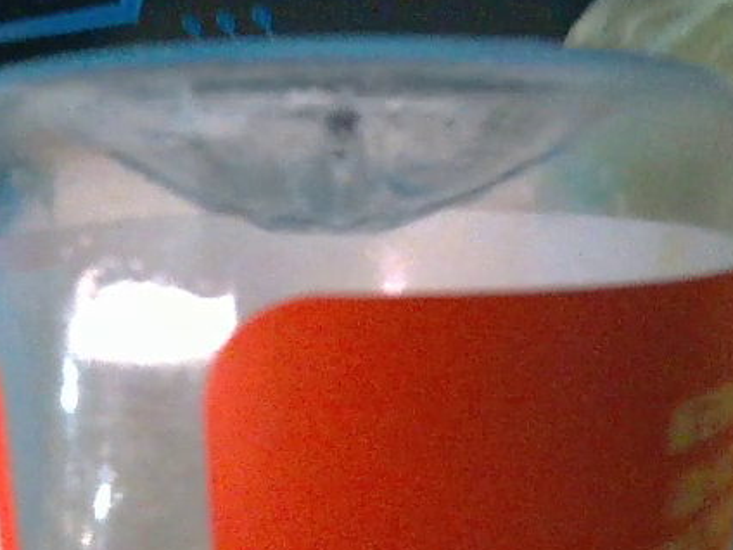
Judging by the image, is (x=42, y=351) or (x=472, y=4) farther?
(x=472, y=4)

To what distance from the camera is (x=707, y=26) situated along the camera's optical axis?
0.729 ft

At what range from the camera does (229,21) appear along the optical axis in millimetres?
599

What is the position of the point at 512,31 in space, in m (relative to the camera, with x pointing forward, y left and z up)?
(0.539, -0.111, 0.185)

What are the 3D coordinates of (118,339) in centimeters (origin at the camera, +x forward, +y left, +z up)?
(5.0, 1.9, -0.5)

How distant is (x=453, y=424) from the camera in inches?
1.77

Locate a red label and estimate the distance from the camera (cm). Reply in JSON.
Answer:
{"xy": [469, 483], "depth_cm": 4.5}

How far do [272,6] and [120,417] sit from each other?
575 mm

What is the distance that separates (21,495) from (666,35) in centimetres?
22.5

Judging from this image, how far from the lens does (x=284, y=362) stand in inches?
1.78

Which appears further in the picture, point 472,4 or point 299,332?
point 472,4

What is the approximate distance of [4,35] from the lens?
68.4 cm

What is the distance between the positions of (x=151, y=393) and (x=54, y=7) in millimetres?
697

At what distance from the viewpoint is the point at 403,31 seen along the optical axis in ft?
1.849

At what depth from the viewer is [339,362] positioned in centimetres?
4.5

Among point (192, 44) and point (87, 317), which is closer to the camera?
point (87, 317)

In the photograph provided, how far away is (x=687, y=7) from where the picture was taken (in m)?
0.219
